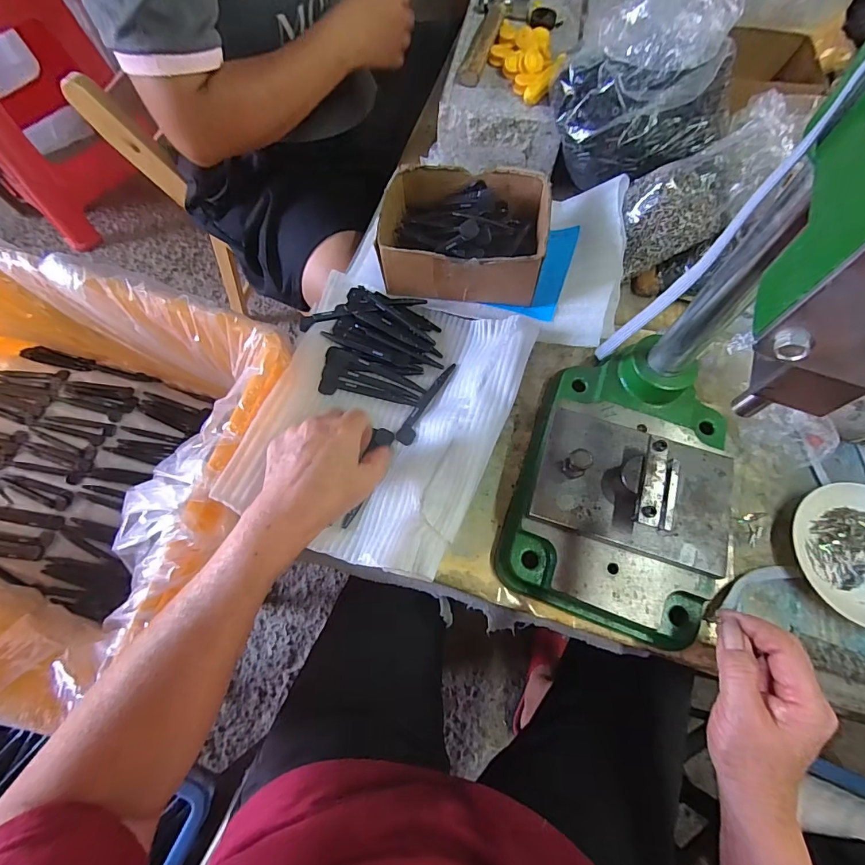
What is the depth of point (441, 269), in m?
0.431
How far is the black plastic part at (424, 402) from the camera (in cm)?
43.5
